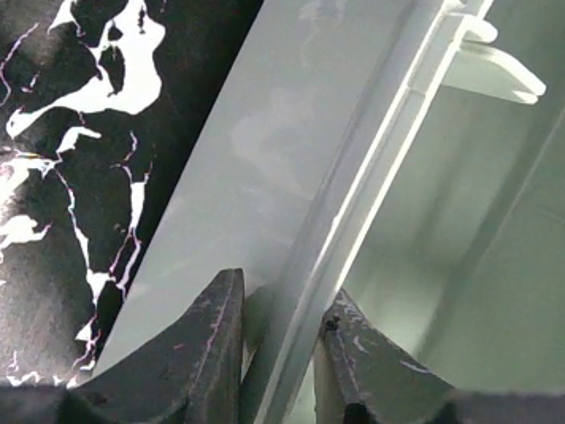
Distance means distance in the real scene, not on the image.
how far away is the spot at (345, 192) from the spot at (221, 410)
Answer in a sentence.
I'd say 5 centimeters.
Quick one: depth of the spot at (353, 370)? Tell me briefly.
Maybe 9 centimeters.
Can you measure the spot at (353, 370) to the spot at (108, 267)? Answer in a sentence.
That's roughly 15 centimeters.
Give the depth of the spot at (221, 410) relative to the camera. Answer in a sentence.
The depth is 9 centimeters.
